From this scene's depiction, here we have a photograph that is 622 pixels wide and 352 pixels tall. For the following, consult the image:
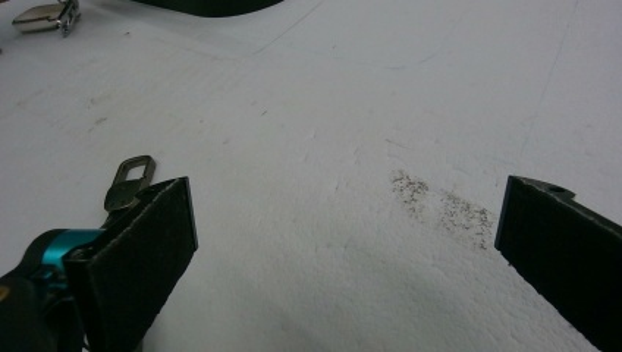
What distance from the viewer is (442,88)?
0.202 m

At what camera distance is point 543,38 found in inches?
8.62

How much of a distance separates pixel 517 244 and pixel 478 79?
0.151 meters

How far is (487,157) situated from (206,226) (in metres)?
0.148

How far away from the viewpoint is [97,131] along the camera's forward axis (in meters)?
0.227

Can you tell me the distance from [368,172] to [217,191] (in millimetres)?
82

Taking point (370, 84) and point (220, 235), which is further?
point (370, 84)

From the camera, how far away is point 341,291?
13.1cm

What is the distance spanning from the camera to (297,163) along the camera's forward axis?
179 mm

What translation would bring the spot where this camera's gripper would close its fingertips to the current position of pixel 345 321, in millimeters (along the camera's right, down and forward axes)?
(5, 48, 11)

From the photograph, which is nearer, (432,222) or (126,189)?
(432,222)

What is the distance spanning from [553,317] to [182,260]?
0.129 metres

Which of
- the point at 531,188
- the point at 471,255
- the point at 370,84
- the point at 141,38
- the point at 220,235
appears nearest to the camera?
the point at 531,188

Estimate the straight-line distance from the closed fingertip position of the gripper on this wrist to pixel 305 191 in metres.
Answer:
0.055

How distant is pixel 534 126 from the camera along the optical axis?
17.0cm

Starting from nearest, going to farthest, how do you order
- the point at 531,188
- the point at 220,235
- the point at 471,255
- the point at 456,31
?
the point at 531,188 < the point at 471,255 < the point at 220,235 < the point at 456,31

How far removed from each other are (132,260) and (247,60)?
223mm

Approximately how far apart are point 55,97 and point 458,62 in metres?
0.321

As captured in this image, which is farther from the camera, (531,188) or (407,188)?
(407,188)

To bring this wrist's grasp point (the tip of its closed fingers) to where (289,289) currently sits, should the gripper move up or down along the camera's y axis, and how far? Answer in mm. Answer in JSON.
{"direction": "down", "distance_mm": 40}

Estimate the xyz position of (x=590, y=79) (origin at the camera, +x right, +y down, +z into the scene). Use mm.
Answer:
(166, -57, 187)

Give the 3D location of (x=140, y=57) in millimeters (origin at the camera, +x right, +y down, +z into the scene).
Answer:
(-155, -109, 289)

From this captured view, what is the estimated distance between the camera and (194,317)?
133 millimetres

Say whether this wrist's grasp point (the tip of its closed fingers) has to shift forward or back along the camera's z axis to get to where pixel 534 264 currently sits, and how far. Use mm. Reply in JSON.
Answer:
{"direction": "back", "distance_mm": 33}

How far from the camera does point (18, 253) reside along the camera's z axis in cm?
16.8

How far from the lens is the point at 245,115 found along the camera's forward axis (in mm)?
214

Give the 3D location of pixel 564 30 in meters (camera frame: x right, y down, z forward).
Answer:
(0.179, -0.103, 0.222)
